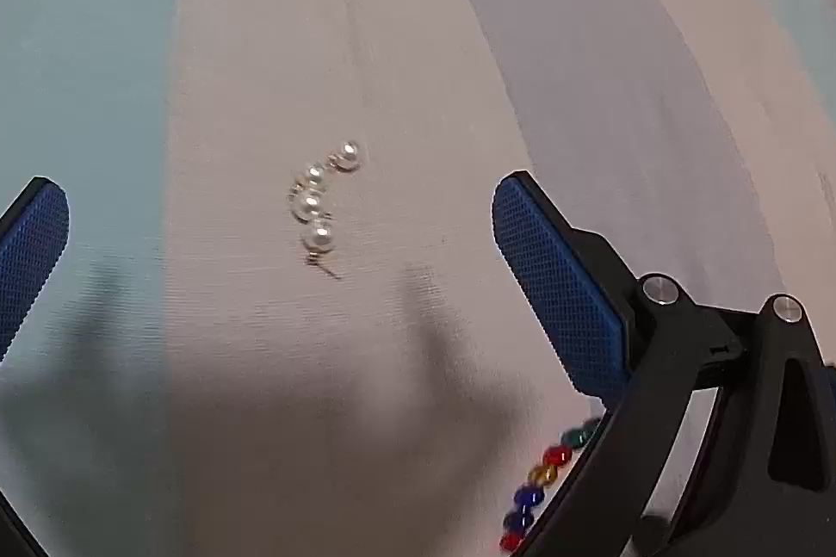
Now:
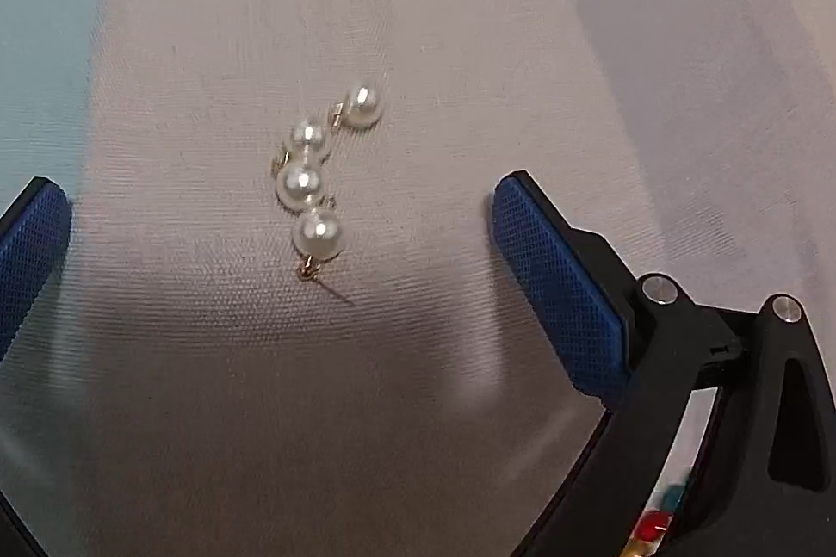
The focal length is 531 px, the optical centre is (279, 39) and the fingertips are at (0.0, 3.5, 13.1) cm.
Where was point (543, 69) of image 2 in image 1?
[482, 133]
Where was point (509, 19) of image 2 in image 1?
[458, 95]
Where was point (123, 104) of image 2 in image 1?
[188, 146]
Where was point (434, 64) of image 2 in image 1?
[400, 127]
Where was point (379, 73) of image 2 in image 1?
[361, 132]
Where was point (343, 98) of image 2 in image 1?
[336, 149]
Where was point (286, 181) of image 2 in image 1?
[298, 202]
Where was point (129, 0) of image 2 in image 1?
[185, 71]
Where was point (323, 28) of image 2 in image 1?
[322, 99]
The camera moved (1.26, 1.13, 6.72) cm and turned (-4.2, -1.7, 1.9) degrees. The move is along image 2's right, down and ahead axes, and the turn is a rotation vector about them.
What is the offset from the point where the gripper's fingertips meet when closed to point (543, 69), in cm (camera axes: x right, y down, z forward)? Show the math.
Same point in image 1: (482, 133)
Lens distortion: too large to triangulate
Depth by eye ~ 14.6 cm
Right of the camera ~ 8.0 cm
Down from the camera ~ 0.9 cm
From the fingertips = (right, down, depth) - fingertips = (8.0, 0.9, 14.6) - (0.0, 3.5, 13.1) = (8.0, -2.6, 1.5) cm
If I closed now, would that point be between the fingertips? no
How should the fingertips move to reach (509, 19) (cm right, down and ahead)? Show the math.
Same point in image 1: (458, 95)
Lens distortion: too large to triangulate
Depth by eye ~ 15.7 cm
Right of the camera ~ 7.3 cm
Down from the camera ~ -0.6 cm
From the fingertips = (right, down, depth) - fingertips = (7.3, -0.6, 15.7) - (0.0, 3.5, 13.1) = (7.3, -4.1, 2.6) cm
If I closed now, would that point be between the fingertips? no
